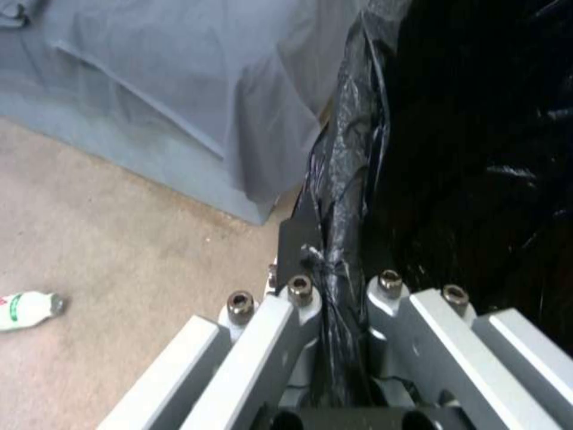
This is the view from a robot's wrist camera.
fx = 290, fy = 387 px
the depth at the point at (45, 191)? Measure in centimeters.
About 75.4 centimeters.
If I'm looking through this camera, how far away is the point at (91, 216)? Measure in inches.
Somewhere near 26.6 inches.
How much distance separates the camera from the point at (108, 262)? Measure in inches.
23.6 inches or so.
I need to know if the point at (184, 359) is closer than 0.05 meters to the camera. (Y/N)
N
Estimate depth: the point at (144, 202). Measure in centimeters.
Close to 67.0 centimeters.
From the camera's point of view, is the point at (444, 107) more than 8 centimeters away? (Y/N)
Y
